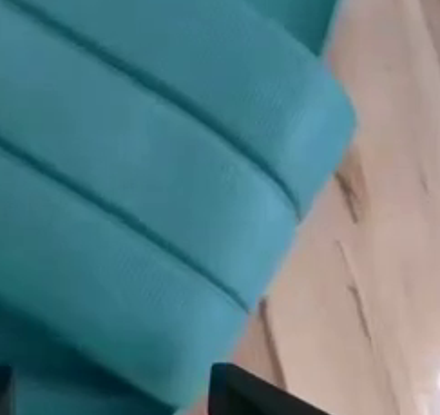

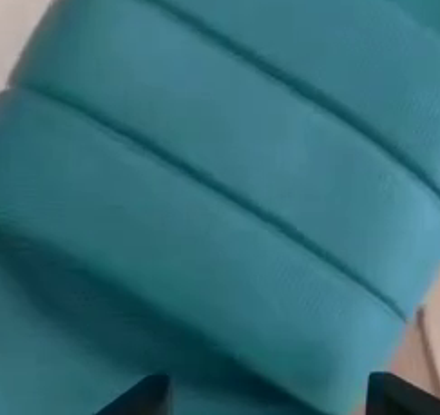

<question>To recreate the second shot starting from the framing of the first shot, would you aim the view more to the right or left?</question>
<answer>left</answer>
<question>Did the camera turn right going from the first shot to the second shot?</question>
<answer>no</answer>
